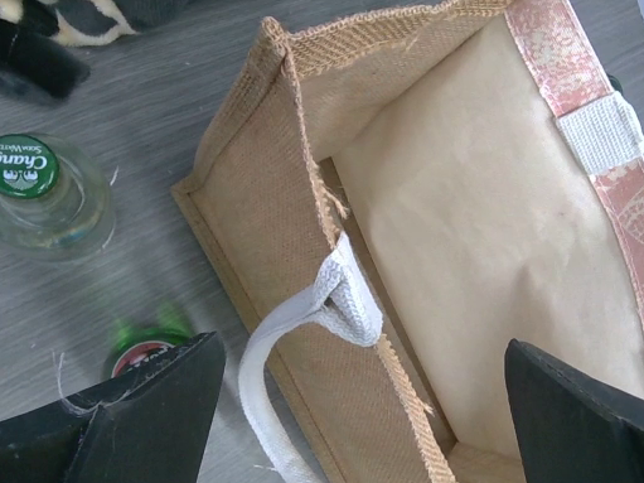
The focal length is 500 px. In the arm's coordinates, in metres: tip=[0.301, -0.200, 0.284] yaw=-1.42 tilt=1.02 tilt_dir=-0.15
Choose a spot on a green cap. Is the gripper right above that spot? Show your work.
Green cap: at (19, 167)
Where the gripper would land: (327, 342)
Error right in the image ≈ -0.108 m
Error up in the image ≈ 0.069 m
Image right, in the arm's axes = (cos(yaw), sin(yaw)) = (cos(-1.42), sin(-1.42)) = (0.150, -0.989)
Image up, in the arm's axes = (-sin(yaw), cos(yaw)) = (0.989, 0.150)
Move = error right · image right + error up · image up = -0.108 · (0.150, -0.989) + 0.069 · (0.989, 0.150) = (0.052, 0.117) m
Goal = tip + move = (0.301, -0.200) + (0.052, 0.117) = (0.353, -0.083) m
Length of the move = √(0.052² + 0.117²) = 0.128 m
Lined up (within 0.02 m)? 0.128 ≥ 0.02, so no
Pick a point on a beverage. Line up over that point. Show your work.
Beverage: at (40, 193)
Where the gripper would land: (327, 342)
Error right in the image ≈ -0.101 m
Error up in the image ≈ 0.060 m
Image right, in the arm's axes = (cos(yaw), sin(yaw)) = (cos(-1.42), sin(-1.42)) = (0.150, -0.989)
Image up, in the arm's axes = (-sin(yaw), cos(yaw)) = (0.989, 0.150)
Move = error right · image right + error up · image up = -0.101 · (0.150, -0.989) + 0.060 · (0.989, 0.150) = (0.044, 0.109) m
Goal = tip + move = (0.301, -0.200) + (0.044, 0.109) = (0.345, -0.091) m
Length of the move = √(0.044² + 0.109²) = 0.118 m
Lined up already (within 0.02 m)? 0.118 ≥ 0.02, so no
